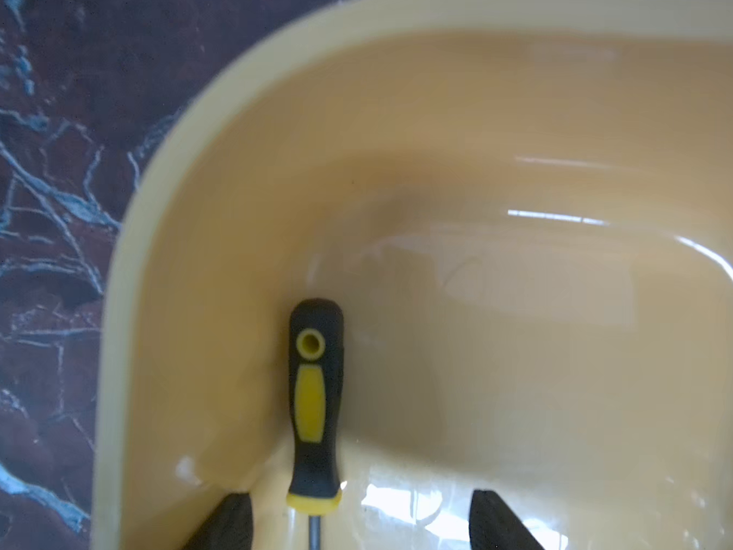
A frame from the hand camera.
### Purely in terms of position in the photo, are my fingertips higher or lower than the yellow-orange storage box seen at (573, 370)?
Lower.

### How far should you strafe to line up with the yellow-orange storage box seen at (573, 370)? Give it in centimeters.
6 cm right.

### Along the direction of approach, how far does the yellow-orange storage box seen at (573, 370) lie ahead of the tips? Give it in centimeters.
About 3 cm.

